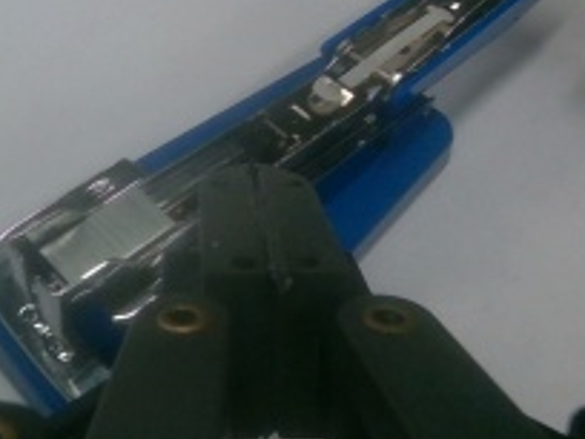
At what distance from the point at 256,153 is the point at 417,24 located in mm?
73

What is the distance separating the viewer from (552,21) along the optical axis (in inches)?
9.68

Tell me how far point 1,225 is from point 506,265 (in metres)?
0.131

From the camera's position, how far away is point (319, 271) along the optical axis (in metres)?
0.081

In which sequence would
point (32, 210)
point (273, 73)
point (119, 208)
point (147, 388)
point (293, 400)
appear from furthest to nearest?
1. point (273, 73)
2. point (32, 210)
3. point (119, 208)
4. point (293, 400)
5. point (147, 388)

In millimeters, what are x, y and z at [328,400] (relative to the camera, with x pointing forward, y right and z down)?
(79, 4, 22)

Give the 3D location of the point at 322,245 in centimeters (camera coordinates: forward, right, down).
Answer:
(8.7, 0.4, 0.3)

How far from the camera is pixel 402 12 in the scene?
0.176 m

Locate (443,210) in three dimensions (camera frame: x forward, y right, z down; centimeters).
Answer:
(18.0, 4.0, -0.3)

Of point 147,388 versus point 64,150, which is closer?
point 147,388

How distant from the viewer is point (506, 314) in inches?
6.48

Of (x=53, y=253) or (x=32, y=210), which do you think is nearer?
(x=53, y=253)

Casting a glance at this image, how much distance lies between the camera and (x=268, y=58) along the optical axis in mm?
206

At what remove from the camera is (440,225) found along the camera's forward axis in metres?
0.177

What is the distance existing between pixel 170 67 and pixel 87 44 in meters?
0.029

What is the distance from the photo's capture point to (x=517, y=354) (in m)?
0.159

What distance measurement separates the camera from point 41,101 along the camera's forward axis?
6.89 inches

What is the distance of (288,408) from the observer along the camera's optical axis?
82 millimetres

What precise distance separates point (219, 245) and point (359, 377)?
2.7 cm

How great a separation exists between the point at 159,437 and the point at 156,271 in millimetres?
52

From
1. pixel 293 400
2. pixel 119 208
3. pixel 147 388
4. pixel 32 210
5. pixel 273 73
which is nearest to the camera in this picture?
pixel 147 388

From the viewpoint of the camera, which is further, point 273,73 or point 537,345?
point 273,73
